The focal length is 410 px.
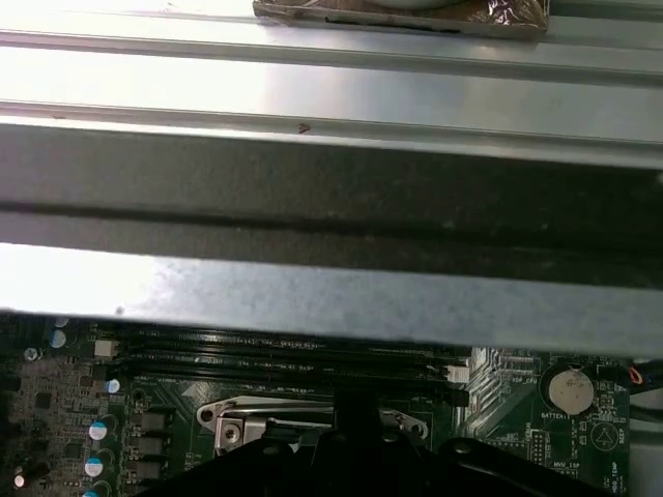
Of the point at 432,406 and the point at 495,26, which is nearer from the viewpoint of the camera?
the point at 432,406

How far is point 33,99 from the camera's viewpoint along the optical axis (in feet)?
0.72

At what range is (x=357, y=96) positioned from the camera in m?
0.22

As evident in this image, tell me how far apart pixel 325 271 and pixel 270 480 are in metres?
0.07

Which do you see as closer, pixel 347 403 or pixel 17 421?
pixel 347 403

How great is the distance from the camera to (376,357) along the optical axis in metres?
0.18

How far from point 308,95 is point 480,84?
0.10 m

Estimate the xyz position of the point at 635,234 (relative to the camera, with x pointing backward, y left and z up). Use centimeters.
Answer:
(-3.9, -3.0, 0.2)

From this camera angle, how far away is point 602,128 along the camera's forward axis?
223mm

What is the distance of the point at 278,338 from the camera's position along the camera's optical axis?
7.29 inches

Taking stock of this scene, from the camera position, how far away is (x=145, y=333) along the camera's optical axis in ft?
0.60

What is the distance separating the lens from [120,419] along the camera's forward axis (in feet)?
0.60

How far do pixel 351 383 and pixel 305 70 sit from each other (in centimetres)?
16.5

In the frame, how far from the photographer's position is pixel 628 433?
183 mm

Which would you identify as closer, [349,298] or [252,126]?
[349,298]

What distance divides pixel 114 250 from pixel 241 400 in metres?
0.16

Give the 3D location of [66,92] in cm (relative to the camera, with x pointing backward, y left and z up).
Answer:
(-22.0, 14.2, 8.7)
